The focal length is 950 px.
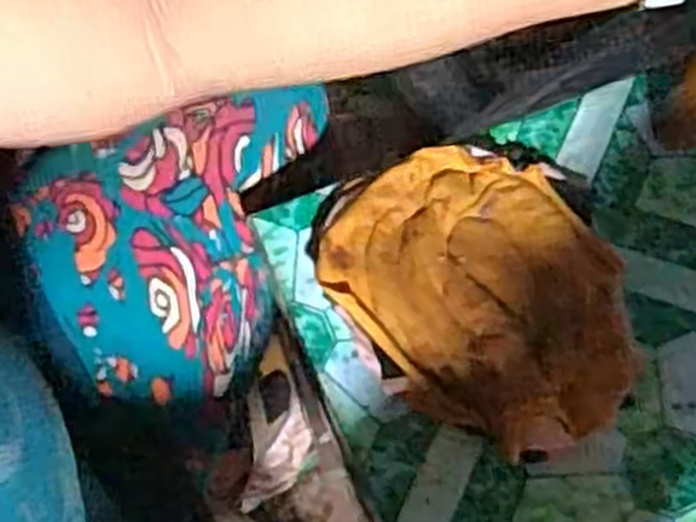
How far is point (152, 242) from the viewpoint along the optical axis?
19.59 inches

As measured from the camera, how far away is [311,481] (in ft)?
3.386

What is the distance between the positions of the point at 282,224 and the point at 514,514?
0.595ft

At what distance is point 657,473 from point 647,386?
4.0cm

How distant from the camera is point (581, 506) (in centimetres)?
42.1

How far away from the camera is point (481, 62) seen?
682mm

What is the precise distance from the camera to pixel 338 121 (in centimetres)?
70.4

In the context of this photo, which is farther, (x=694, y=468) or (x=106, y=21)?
(x=694, y=468)

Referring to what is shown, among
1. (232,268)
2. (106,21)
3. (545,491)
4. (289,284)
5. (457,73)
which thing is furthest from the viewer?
(457,73)

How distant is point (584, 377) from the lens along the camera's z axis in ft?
1.428

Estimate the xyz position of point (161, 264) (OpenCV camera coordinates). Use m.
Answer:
(-0.098, 0.002, 0.501)

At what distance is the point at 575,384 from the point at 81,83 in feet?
0.834

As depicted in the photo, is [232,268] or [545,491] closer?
[545,491]

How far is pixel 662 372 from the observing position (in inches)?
17.46

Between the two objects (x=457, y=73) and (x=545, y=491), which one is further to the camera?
(x=457, y=73)

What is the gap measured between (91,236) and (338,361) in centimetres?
14.9

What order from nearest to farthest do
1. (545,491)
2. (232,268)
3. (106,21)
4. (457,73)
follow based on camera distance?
(106,21) → (545,491) → (232,268) → (457,73)

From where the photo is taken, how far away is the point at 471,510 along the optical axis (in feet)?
1.385

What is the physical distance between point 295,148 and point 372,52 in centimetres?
19.9

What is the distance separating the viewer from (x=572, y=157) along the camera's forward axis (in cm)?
49.0

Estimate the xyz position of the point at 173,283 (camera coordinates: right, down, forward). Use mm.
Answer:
(-93, 12, 504)

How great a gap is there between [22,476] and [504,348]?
21.6 centimetres

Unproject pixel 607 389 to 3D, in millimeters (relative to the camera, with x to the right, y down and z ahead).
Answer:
(120, 60, 436)
